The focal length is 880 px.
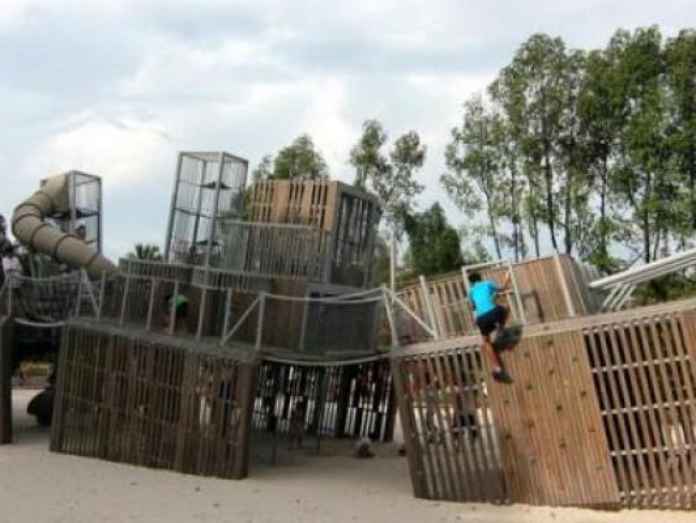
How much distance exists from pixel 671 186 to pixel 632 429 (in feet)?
56.2

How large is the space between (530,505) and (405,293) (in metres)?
3.94

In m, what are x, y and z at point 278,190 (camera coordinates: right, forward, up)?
(-1.28, 16.37, 1.32)

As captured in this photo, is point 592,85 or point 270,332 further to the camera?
point 592,85

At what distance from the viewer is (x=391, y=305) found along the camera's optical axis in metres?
13.7

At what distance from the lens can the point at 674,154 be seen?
25870mm

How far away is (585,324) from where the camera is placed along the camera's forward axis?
36.7ft

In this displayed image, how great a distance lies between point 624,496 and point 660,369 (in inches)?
64.0

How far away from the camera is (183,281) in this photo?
15899 mm

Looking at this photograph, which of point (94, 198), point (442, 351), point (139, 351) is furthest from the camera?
point (94, 198)

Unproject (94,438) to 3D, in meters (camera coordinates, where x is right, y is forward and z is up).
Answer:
(-4.41, 15.45, -3.08)

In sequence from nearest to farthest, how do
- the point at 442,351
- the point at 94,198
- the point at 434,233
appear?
the point at 442,351
the point at 94,198
the point at 434,233

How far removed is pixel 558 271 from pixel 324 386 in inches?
378

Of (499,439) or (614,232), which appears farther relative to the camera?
(614,232)

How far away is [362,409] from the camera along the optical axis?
20591mm

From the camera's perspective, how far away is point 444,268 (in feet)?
122

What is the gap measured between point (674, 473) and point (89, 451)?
979 cm

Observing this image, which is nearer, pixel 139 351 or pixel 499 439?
pixel 499 439

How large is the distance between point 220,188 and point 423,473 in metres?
7.15

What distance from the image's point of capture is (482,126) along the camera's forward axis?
30821 mm

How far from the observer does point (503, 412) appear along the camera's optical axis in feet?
38.8

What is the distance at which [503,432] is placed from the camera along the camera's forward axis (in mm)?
11844

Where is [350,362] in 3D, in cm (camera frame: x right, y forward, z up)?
(4, 1485, -170)
